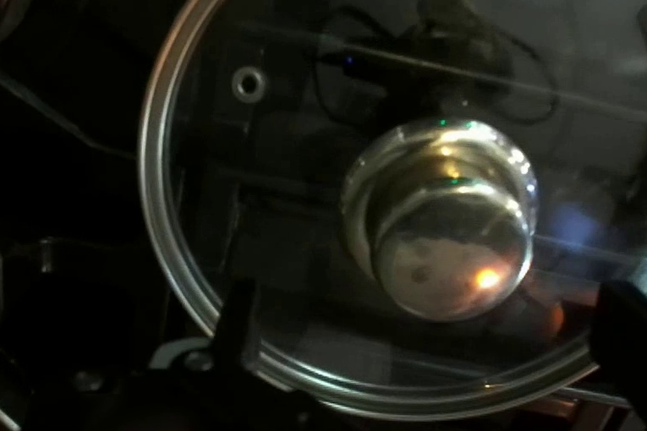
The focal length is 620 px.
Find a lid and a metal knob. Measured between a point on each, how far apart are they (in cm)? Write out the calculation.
Lid: at (442, 126), depth ≈ 17.9 cm
Metal knob: at (439, 202), depth ≈ 16.5 cm
Difference in the image plane ≈ 2.3 cm
Depth difference = 17.9 − 16.5 = 1.4 cm
Total distance = √(difference in the image plane² + depth difference²) = √(2.3² + 1.4²) = 2.7 cm
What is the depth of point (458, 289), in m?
0.177
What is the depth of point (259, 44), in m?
0.212
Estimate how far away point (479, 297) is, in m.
0.178
